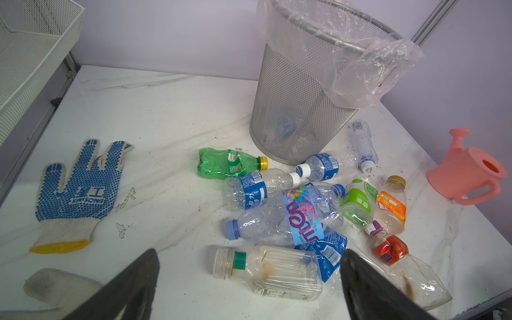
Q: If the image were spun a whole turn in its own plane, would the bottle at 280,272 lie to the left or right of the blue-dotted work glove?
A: Right.
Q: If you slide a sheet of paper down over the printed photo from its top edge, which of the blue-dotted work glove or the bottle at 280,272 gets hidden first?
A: The blue-dotted work glove.
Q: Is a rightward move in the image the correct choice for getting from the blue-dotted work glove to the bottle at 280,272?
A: Yes.
